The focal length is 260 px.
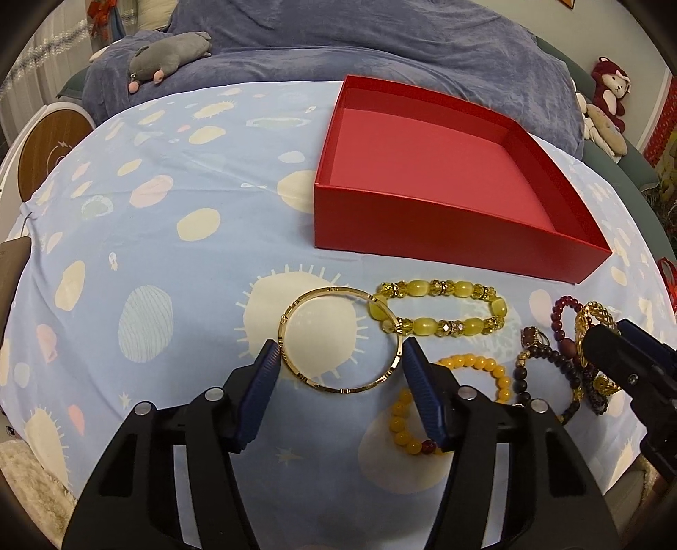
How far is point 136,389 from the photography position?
10.0 centimetres

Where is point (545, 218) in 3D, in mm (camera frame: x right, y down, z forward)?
(221, -60, 209)

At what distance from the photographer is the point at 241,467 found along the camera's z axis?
9.0cm

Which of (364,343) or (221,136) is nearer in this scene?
(364,343)

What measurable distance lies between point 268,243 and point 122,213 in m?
0.151

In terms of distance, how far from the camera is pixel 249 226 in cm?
16.6

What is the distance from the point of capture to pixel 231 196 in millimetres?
182

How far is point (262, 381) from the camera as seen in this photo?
0.091 meters

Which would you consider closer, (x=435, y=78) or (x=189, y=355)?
(x=189, y=355)

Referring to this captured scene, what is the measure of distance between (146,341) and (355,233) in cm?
13.8

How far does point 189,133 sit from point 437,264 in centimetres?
30.6

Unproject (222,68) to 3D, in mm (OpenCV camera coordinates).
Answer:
(-409, -725, 628)

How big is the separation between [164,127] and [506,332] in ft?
1.457

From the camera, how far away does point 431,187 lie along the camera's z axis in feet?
0.678

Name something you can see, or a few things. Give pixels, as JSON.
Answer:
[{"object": "plain gold bangle", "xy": [296, 313]}, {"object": "grey plush animal", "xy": [169, 57]}, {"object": "orange bead bracelet", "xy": [469, 362]}, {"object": "yellow stone bracelet", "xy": [440, 289]}]

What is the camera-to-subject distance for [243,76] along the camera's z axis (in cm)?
63.5

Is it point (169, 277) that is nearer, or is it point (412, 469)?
point (412, 469)

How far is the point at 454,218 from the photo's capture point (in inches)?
5.00
